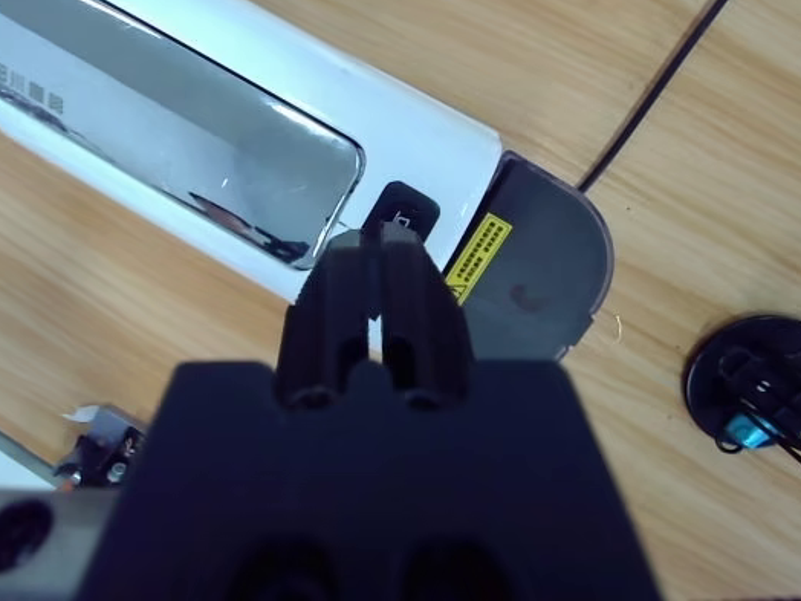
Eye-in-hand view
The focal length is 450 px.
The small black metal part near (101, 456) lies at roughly 43.6 cm from the camera.
